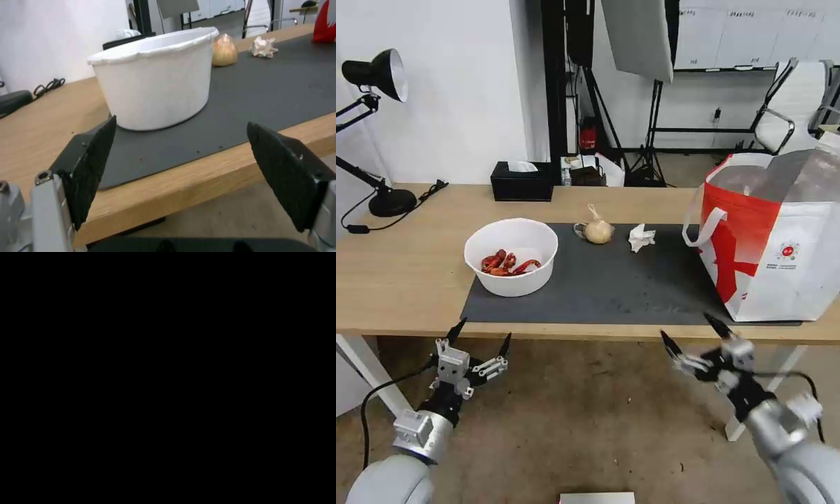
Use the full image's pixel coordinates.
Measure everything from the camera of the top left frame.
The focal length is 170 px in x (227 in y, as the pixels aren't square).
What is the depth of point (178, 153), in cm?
21.3
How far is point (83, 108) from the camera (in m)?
0.409
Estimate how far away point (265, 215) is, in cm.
105.1
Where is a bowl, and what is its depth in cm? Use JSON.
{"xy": [157, 80], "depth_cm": 22.0}
